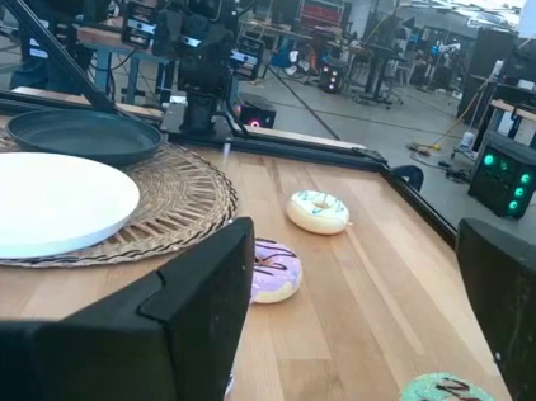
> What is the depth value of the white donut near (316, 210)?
537 mm.
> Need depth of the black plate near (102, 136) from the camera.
629 mm.
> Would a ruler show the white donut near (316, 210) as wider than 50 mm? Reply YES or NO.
YES.
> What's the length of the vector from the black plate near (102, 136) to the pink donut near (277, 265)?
400 mm.
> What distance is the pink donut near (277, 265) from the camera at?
390 mm.
